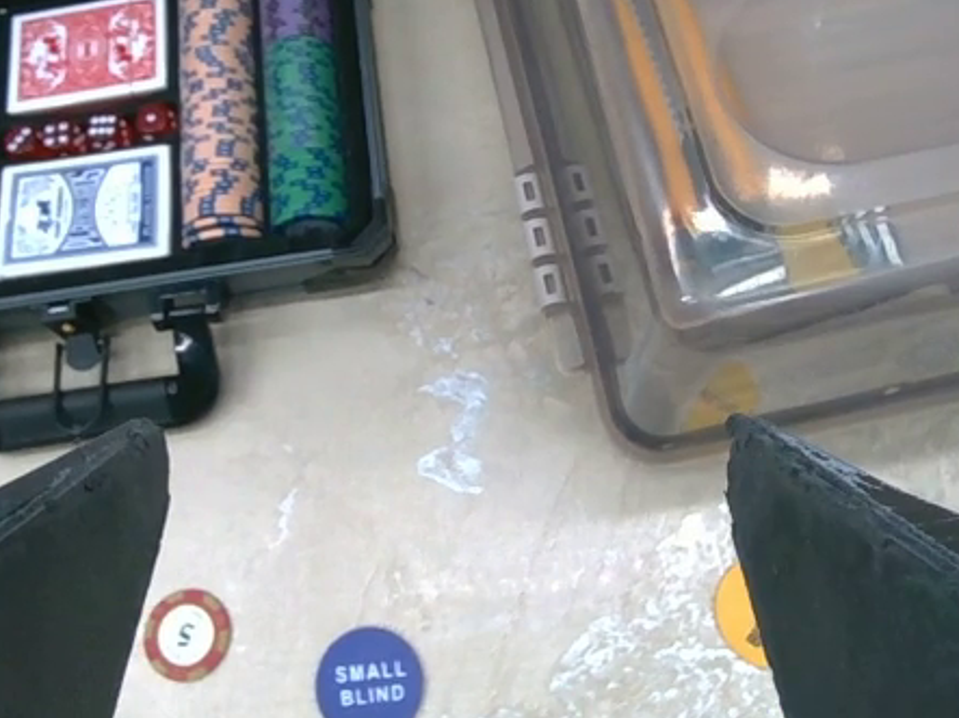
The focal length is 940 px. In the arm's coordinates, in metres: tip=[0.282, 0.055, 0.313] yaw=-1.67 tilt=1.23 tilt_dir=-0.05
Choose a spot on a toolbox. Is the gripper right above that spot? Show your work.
Toolbox: pixel (925, 139)
Spot straight below the gripper: (532, 604)
Offset right in the picture: about 0.121 m
Offset up in the picture: about 0.104 m
Picture right, in the arm's axes = (cos(yaw), sin(yaw)) = (cos(-1.67), sin(-1.67)) = (-0.099, -0.995)
Picture up, in the arm's axes = (-sin(yaw), cos(yaw)) = (0.995, -0.099)
Move = offset right * picture right + offset up * picture up = 0.121 * (-0.099, -0.995) + 0.104 * (0.995, -0.099) = (0.092, -0.131) m
New position = tip + move = (0.282, 0.055) + (0.092, -0.131) = (0.374, -0.076) m
Length of the move = sqrt(0.092^2 + (-0.131)^2) = 0.160 m
Lined up (within 0.02 m)? 0.160 >= 0.02, so no
